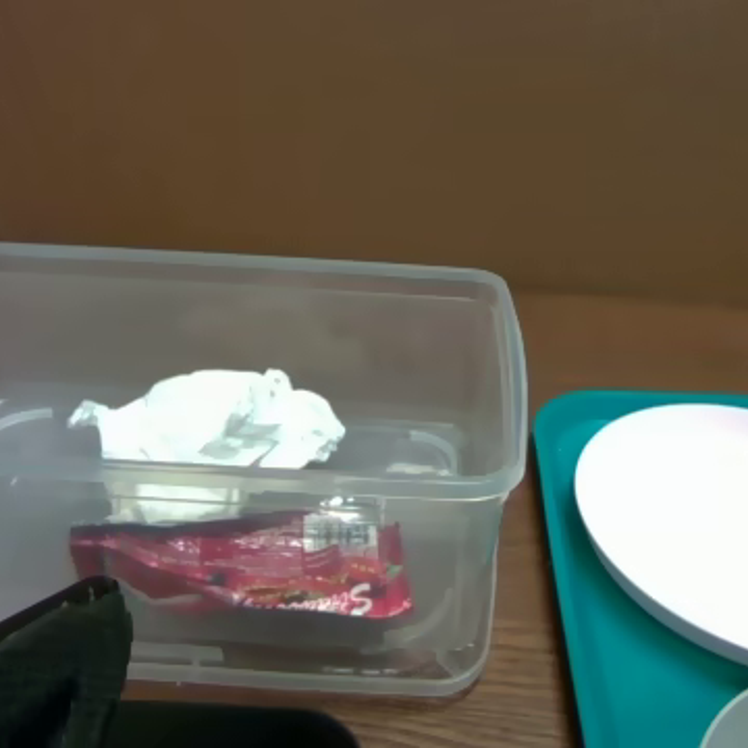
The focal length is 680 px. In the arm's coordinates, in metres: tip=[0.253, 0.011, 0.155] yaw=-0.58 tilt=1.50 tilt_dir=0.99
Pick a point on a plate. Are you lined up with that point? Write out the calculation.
Plate: at (740, 508)
Where the gripper would land if it went straight down: below the image
Error right in the image ≈ 0.163 m
Error up in the image ≈ 0.212 m
Image right, in the arm's axes = (cos(yaw), sin(yaw)) = (cos(-0.58), sin(-0.58)) = (0.836, -0.548)
Image up, in the arm's axes = (-sin(yaw), cos(yaw)) = (0.548, 0.836)
Move = error right * image right + error up * image up = 0.163 * (0.836, -0.548) + 0.212 * (0.548, 0.836) = (0.252, 0.088) m
New position = tip + move = (0.253, 0.011) + (0.252, 0.088) = (0.505, 0.099) m
Length of the move = sqrt(0.252^2 + 0.088^2) = 0.267 m
Lined up (within 0.02 m)? 0.267 >= 0.02, so no
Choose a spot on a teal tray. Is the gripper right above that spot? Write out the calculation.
Teal tray: at (653, 684)
Where the gripper would land if it went straight down: below the image
Error right in the image ≈ 0.091 m
Error up in the image ≈ 0.107 m
Image right, in the arm's axes = (cos(yaw), sin(yaw)) = (cos(-0.58), sin(-0.58)) = (0.836, -0.548)
Image up, in the arm's axes = (-sin(yaw), cos(yaw)) = (0.548, 0.836)
Move = error right * image right + error up * image up = 0.091 * (0.836, -0.548) + 0.107 * (0.548, 0.836) = (0.135, 0.040) m
New position = tip + move = (0.253, 0.011) + (0.135, 0.040) = (0.388, 0.051) m
Length of the move = sqrt(0.135^2 + 0.040^2) = 0.141 m
Lined up (within 0.02 m)? 0.141 >= 0.02, so no
